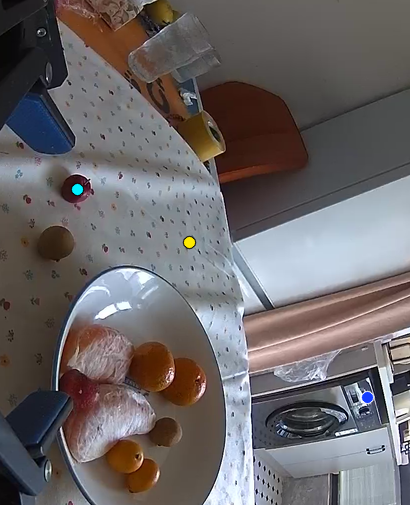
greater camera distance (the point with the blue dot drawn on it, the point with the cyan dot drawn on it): The point with the blue dot drawn on it.
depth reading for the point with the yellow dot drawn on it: 47.6 cm.
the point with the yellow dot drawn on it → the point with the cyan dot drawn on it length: 21.1 cm.
